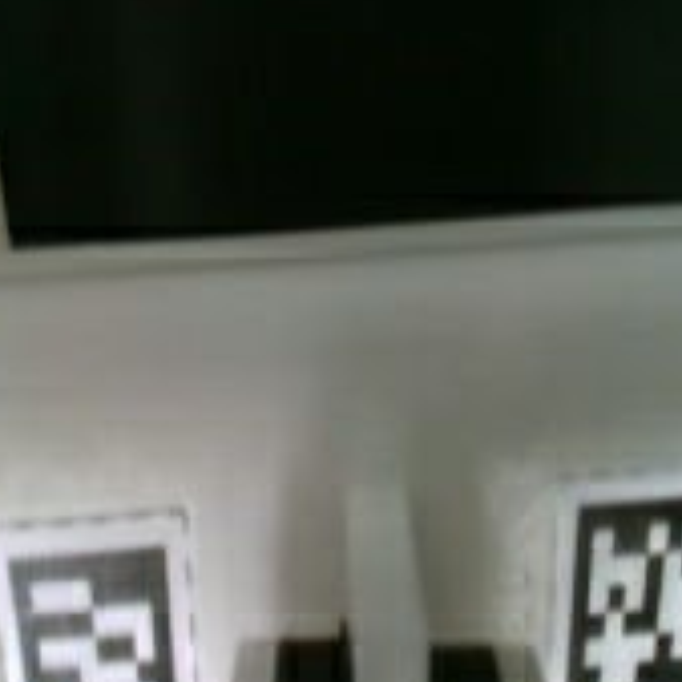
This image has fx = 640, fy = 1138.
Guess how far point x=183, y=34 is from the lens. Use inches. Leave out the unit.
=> 5.2
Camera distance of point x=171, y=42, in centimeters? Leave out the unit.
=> 13.3
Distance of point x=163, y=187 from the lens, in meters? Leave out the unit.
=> 0.138
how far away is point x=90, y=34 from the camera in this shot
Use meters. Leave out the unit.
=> 0.132
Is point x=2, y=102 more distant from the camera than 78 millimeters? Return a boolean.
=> true
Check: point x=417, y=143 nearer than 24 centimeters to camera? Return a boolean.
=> true
